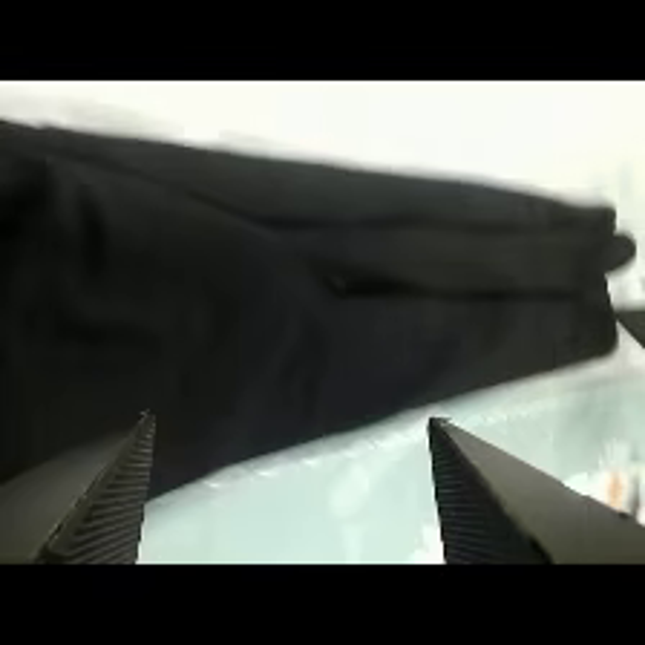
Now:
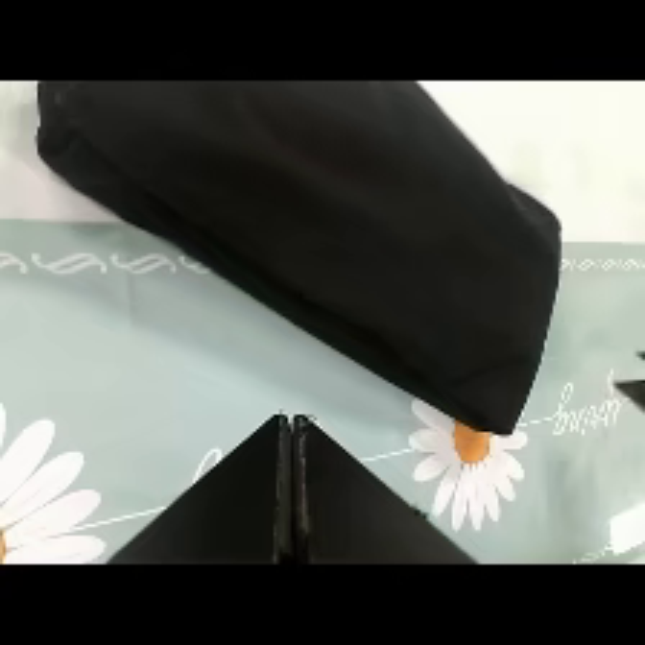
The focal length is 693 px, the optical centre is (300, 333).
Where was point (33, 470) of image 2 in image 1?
out of view
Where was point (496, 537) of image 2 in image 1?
out of view
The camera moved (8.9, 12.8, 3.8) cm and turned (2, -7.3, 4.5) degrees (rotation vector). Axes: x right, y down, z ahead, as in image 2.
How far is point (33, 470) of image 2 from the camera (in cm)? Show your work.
Same point in image 1: out of view, so can't triangulate
Depth by eye ≈ 28.6 cm
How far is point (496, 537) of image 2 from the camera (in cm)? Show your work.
Same point in image 1: out of view, so can't triangulate
Depth by eye ≈ 46.4 cm
